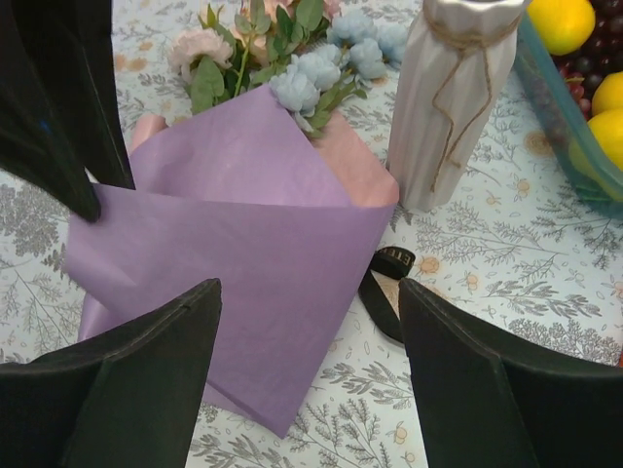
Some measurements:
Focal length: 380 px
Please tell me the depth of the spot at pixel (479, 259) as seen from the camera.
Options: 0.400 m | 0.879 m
0.400 m
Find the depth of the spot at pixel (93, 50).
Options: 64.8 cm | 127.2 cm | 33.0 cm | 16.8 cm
16.8 cm
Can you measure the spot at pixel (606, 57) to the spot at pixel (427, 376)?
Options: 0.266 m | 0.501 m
0.501 m
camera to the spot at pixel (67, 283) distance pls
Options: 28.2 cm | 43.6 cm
43.6 cm
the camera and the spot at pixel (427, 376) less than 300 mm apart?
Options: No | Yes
Yes
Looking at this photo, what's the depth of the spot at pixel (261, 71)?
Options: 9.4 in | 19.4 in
19.4 in
